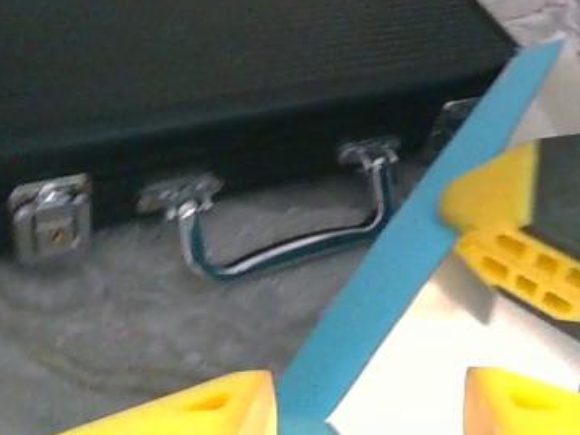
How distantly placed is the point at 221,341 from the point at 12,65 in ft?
0.433

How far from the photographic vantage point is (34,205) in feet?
0.765

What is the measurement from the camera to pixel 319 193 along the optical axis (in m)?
0.322

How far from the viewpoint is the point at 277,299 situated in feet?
0.926

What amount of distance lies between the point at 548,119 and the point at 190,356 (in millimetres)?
180

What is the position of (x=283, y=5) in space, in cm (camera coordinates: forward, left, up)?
(30.1, 0.3, 10.2)

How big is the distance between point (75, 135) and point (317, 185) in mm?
130

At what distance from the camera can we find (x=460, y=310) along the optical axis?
219 mm

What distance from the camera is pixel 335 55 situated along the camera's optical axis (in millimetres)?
288

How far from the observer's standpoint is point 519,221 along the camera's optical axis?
19.5 centimetres

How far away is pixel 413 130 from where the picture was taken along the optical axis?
1.025 ft

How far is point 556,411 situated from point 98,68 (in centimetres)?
22.0

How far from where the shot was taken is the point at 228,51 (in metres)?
0.273

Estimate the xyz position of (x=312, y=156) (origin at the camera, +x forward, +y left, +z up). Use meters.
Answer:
(0.294, -0.011, 0.028)

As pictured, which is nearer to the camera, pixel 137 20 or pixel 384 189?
pixel 137 20

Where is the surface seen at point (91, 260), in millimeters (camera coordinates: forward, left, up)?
(275, 81, -17)

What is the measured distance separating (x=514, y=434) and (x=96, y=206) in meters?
0.209

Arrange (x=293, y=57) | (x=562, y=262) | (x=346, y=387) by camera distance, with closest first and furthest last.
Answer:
(x=346, y=387) < (x=562, y=262) < (x=293, y=57)

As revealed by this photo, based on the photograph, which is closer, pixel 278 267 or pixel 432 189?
pixel 432 189

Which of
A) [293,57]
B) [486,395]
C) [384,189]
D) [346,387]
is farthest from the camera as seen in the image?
[384,189]

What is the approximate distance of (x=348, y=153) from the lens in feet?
0.983

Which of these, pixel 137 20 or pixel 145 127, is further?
pixel 137 20

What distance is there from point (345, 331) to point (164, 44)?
0.485 ft
